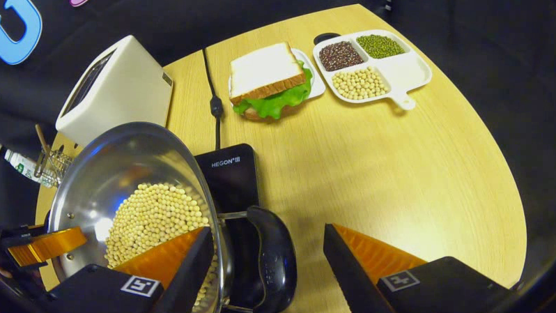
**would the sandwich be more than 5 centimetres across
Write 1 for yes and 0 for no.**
1

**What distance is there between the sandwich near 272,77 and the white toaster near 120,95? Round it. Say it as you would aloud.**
twenty-two centimetres

